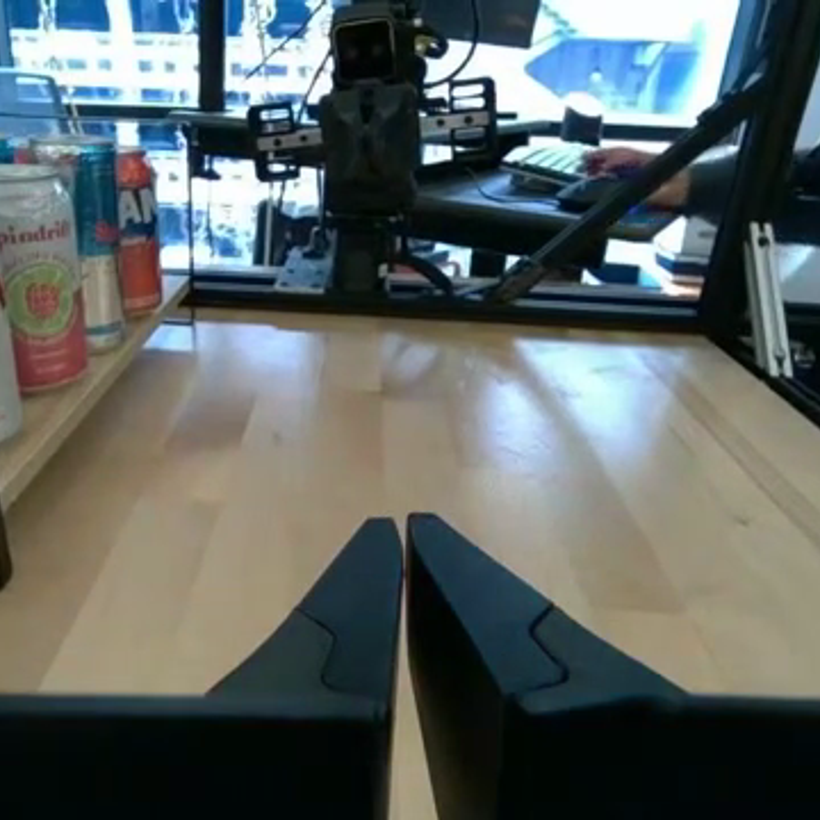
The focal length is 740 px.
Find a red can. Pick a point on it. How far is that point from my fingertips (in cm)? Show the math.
Where the fingertips would meet: pixel (389, 547), depth ≈ 11.0 cm
Red can: pixel (140, 251), depth ≈ 53.5 cm
Forward = object depth - fingertip depth = 53.5 - 11.0 = 42.5 cm
Right of the fingertips ≈ -14.1 cm
Down from the fingertips ≈ -14.0 cm
Total distance = sqrt(forward^2 + right^2 + down^2) = sqrt(42.5^2 + (-14.1)^2 + (-14.0)^2) = 46.9 cm
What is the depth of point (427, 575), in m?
0.084
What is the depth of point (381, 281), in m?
0.729
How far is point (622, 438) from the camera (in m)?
0.511
